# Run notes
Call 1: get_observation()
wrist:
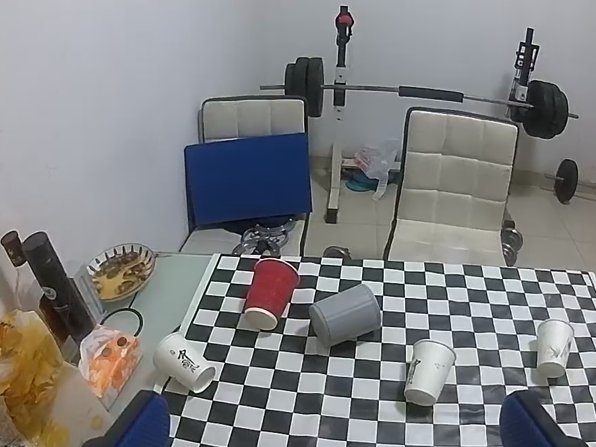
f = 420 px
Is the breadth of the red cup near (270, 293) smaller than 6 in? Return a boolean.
True
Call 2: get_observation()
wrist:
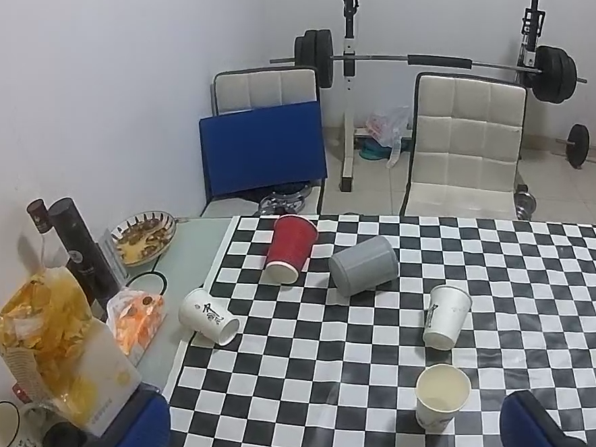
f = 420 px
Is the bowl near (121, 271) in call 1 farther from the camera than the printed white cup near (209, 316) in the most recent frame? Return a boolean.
True
